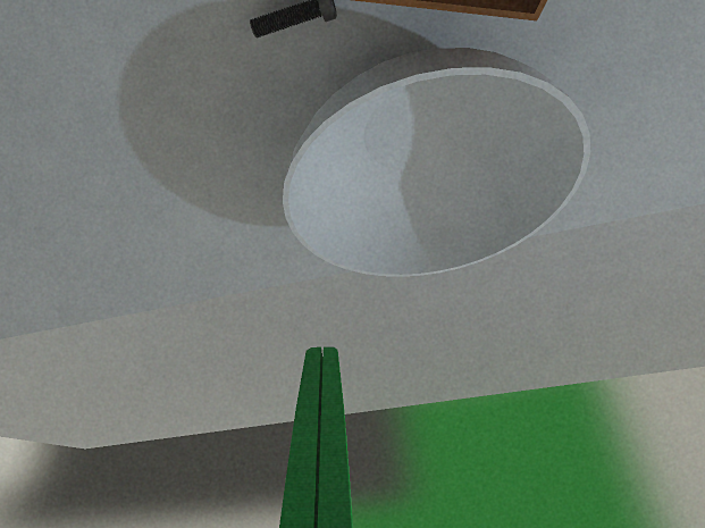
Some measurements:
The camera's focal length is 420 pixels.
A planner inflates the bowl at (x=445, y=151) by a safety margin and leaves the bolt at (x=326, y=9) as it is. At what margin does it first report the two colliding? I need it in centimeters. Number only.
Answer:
2.5
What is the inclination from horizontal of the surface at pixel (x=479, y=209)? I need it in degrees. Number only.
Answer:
58
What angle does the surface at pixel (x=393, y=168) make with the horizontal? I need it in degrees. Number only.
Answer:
5
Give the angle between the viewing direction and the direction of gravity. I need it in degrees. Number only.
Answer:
59
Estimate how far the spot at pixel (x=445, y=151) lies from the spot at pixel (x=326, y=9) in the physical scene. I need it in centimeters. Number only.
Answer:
11.8
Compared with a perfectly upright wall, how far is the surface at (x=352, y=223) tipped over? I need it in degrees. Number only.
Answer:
32
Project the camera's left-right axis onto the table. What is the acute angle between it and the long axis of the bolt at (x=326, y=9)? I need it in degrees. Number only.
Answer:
15
